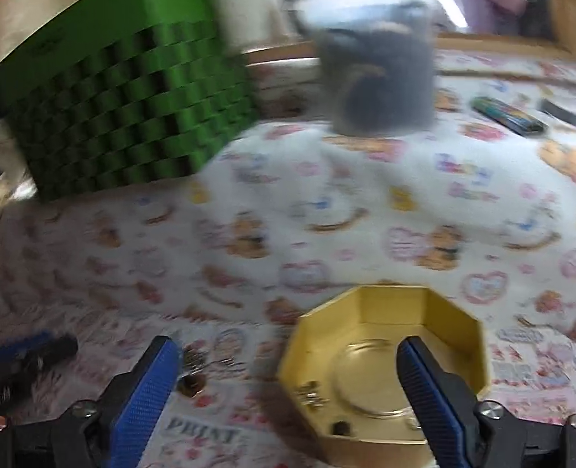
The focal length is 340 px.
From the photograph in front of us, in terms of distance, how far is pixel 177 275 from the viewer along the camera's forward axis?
0.28 metres

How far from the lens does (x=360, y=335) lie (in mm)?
244

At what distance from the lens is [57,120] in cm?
19.1

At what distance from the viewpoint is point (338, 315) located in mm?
237

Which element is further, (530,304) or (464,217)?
(530,304)

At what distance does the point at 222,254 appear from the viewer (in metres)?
0.25

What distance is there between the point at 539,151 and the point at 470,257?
0.279ft

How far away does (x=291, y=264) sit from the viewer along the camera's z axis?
9.46 inches

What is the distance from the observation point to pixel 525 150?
0.16 meters

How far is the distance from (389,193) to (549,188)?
0.337ft

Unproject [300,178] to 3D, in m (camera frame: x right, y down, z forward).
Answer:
(0.008, -0.034, 0.204)

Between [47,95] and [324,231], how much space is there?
0.22 m

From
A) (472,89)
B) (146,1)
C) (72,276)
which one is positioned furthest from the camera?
(72,276)

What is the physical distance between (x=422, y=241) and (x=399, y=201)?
3.4cm

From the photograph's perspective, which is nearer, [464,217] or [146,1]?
[146,1]

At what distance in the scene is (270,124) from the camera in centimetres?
25.6

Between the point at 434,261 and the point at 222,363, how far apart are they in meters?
0.17

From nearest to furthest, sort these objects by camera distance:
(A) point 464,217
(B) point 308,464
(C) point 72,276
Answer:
(B) point 308,464
(A) point 464,217
(C) point 72,276

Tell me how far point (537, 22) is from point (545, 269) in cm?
29.5

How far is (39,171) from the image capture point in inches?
8.71

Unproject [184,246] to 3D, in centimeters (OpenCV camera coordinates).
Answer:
(-8.1, 1.0, 25.6)

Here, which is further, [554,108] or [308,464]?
[554,108]

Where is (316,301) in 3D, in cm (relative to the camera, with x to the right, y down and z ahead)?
(2.2, 5.1, 25.2)
